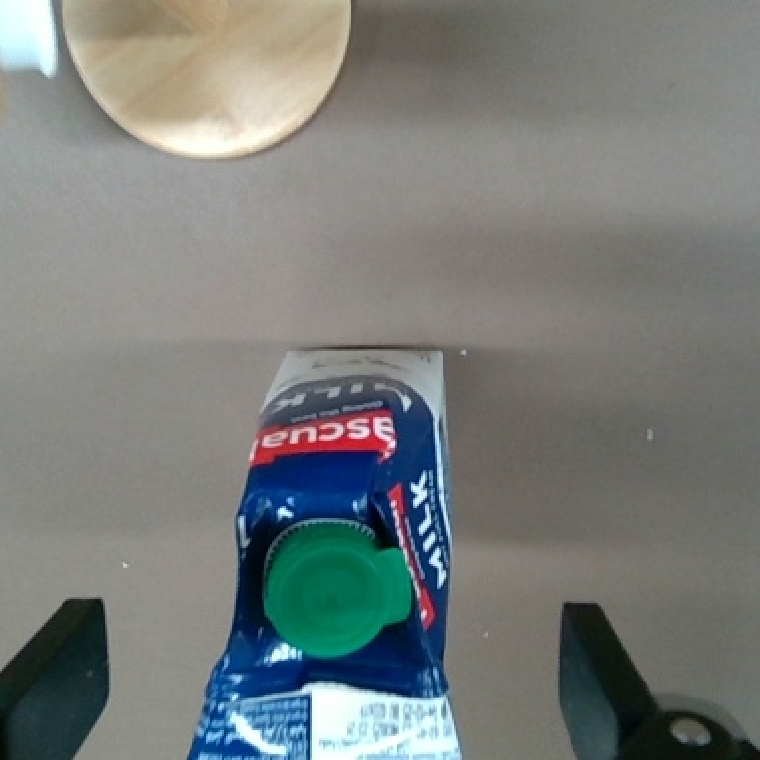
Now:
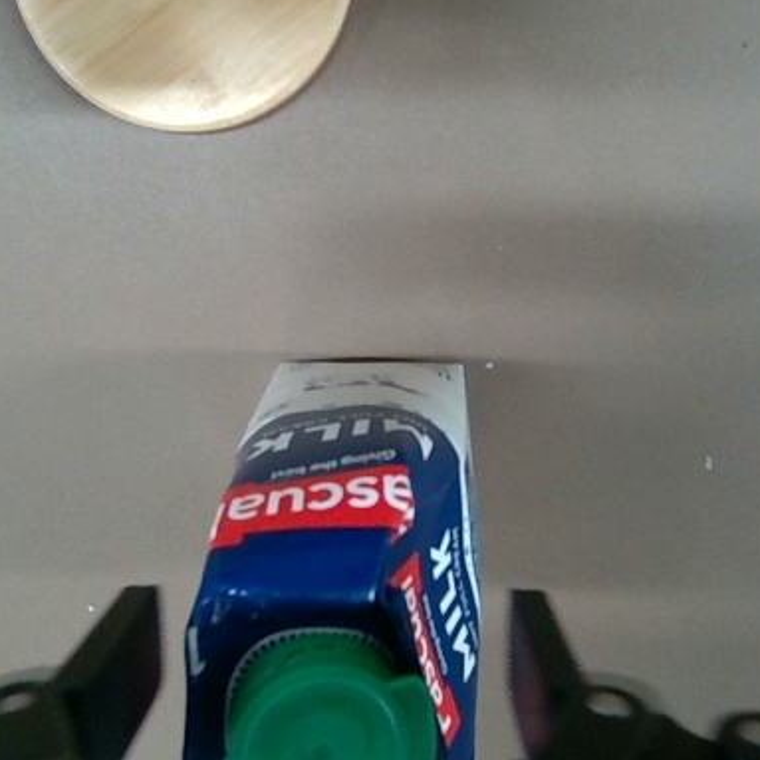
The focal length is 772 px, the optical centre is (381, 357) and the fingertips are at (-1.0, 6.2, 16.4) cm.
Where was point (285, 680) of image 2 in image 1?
[305, 548]
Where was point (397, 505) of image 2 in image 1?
[383, 437]
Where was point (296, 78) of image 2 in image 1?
[302, 114]
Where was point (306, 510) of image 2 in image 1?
[318, 441]
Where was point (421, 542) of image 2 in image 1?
[403, 476]
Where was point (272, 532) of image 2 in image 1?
[294, 455]
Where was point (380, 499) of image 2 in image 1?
[370, 432]
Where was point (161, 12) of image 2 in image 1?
[190, 61]
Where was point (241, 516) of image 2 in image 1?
[271, 446]
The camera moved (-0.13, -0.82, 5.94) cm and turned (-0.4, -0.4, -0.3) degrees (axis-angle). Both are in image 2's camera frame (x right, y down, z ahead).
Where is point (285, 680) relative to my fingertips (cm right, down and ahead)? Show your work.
Same point in image 1: (305, 548)
Lens distortion: small
With the camera's turn undone = (305, 548) rotated by (0.4, 0.4, 0.3) degrees = (310, 542)
Shift in y = 542 - 680 = -138 px
Pixels from centre = 542 - 357 = 185 px
Depth = (focal length * move down - pixels from centre * move ahead) / shift = (772 * (-0.82) - 185 * 5.94) / (-138) = (-633.04 - 1098.9) / (-138) = -1731.94 / (-138) = 12.6 cm
Right of the camera = (x - centre x) * depth / focal length = (285 - 381) * 12.6 / 772 = -1.6 cm
Down from the camera = (y - centre y) * depth / focal length = (680 - 357) * 12.6 / 772 = 5.3 cm
Offset = (right, down, depth) - fingertips = (-1.6, 5.3, 12.6) - (-1.0, 6.2, 16.4) = (-0.6, -0.9, -3.8) cm
Is that point where the fingertips would close? maybe
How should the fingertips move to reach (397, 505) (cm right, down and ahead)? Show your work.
Same point in image 1: (383, 437)
Lens distortion: small
With the camera's turn undone = (383, 437) rotated by (0.4, 0.4, 0.3) degrees = (388, 432)
Shift in y = 432 - 505 = -73 px
Pixels from centre = 432 - 357 = 75 px
Depth = (focal length * move down - pixels from centre * move ahead) / shift = (772 * (-0.82) - 75 * 5.94) / (-73) = (-633.04 - 445.5) / (-73) = -1078.54 / (-73) = 14.8 cm
Right of the camera = (x - centre x) * depth / focal length = (397 - 381) * 14.8 / 772 = 0.3 cm
Down from the camera = (y - centre y) * depth / focal length = (505 - 357) * 14.8 / 772 = 2.8 cm
Offset = (right, down, depth) - fingertips = (0.3, 2.8, 14.8) - (-1.0, 6.2, 16.4) = (1.3, -3.4, -1.6) cm
Is that point where the fingertips would close? no
